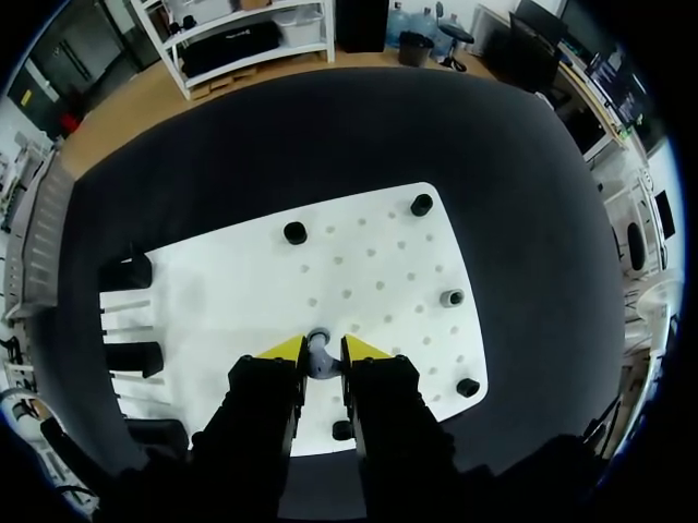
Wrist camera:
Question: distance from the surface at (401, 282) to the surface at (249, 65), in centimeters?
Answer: 195.8 centimeters.

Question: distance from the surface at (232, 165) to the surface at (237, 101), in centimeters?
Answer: 9.2 centimeters.

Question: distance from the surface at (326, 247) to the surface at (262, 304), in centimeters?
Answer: 5.1 centimeters.

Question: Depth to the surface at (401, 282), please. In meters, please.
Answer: 0.132 meters.

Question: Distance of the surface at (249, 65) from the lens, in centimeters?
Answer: 123.7 centimeters.

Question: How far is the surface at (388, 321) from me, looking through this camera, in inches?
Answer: 5.0 inches.

